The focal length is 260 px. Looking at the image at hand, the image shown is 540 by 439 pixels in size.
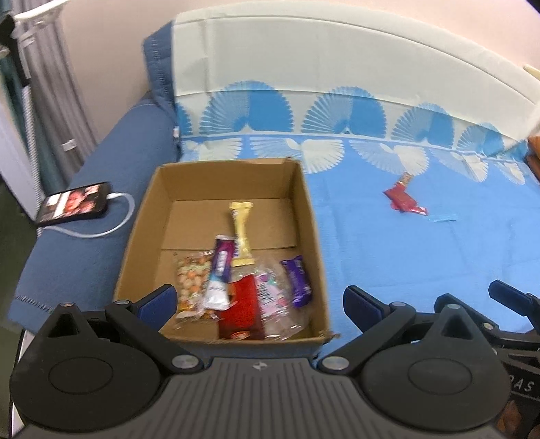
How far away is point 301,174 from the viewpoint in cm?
45.2

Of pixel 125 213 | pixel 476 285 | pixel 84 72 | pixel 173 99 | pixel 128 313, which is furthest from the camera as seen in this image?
pixel 84 72

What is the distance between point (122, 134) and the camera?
52.1cm

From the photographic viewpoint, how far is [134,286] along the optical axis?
0.338 metres

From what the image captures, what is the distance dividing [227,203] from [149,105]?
1.321ft

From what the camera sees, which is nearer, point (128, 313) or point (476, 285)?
point (128, 313)

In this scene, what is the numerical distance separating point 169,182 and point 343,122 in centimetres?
51.6

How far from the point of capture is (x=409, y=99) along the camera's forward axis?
644 millimetres

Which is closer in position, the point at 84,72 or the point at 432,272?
the point at 432,272

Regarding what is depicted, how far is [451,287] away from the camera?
0.418 m

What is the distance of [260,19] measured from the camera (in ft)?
1.686

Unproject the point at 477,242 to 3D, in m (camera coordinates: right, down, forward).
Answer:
(0.522, 0.053, 0.484)

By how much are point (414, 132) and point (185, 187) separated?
2.341ft

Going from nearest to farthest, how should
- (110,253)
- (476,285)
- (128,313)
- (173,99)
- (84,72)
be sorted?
(128,313), (110,253), (476,285), (173,99), (84,72)

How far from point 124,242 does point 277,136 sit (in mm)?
523

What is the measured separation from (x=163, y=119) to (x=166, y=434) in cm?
70.6

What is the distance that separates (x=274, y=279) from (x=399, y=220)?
0.333m

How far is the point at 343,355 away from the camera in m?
0.062

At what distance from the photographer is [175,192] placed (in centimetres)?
51.9

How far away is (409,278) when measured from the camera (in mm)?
441

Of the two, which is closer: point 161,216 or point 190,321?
point 190,321

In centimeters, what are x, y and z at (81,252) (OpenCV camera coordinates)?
(-28.2, 4.8, 30.5)

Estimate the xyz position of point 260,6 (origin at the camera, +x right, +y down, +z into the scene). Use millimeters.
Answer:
(-20, -563, 499)
